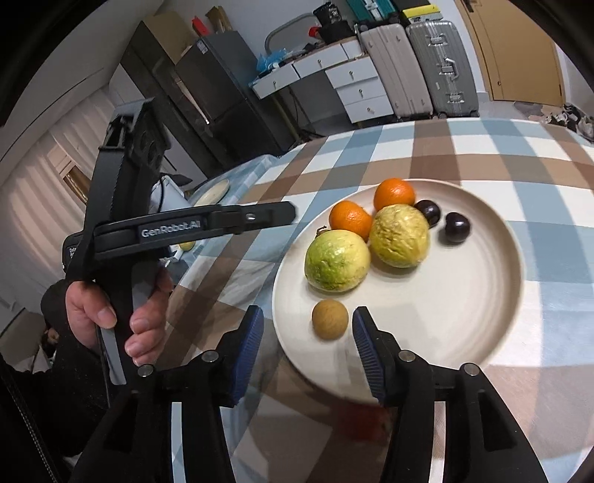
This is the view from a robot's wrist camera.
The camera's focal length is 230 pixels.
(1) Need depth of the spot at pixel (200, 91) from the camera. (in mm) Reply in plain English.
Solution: In camera coordinates, the spot at pixel (200, 91) has a depth of 1568 mm.
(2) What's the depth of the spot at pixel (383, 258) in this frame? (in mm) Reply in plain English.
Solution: The camera is separated from the spot at pixel (383, 258) by 159 mm.
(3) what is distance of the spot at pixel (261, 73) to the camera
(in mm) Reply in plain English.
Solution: Measured from the camera, the spot at pixel (261, 73) is 1395 mm away.
